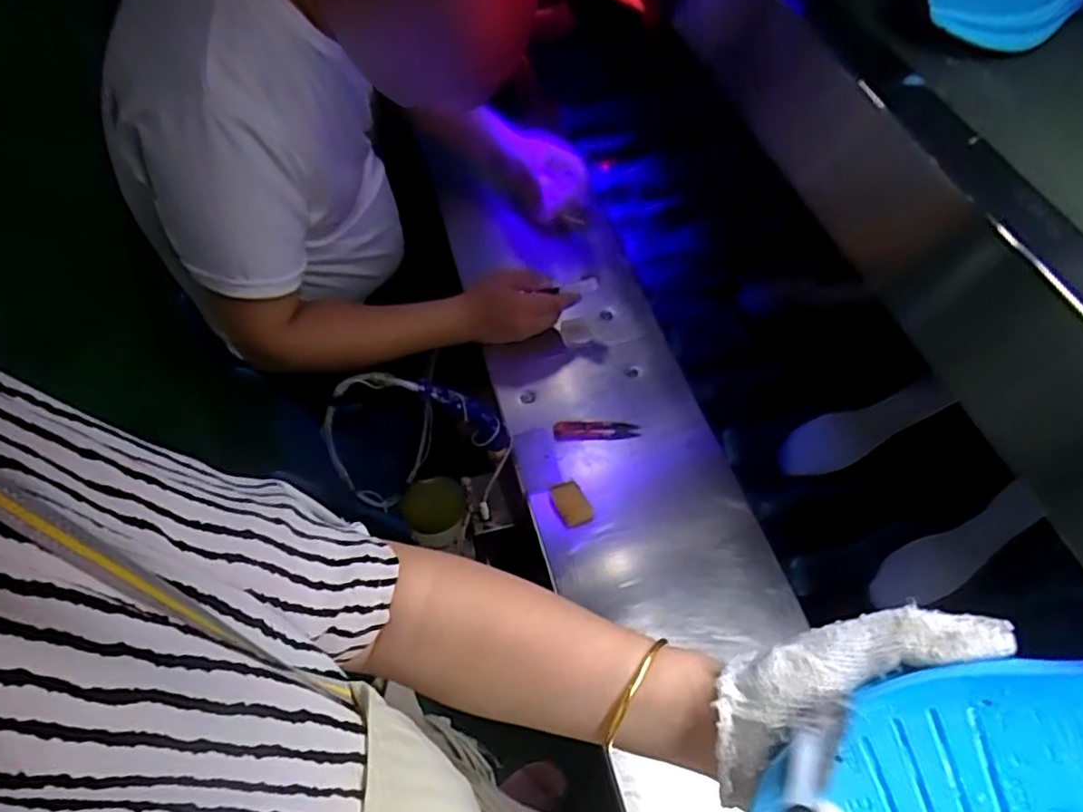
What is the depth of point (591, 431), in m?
0.799
